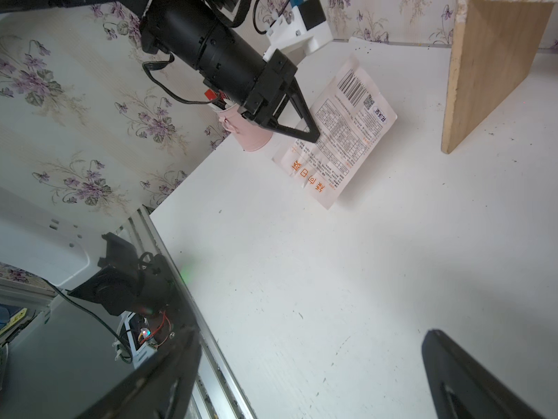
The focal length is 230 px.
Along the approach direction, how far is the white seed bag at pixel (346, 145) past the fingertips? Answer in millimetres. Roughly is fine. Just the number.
277

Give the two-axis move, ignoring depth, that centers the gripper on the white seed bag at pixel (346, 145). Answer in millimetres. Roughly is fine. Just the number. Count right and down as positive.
[55, -12]

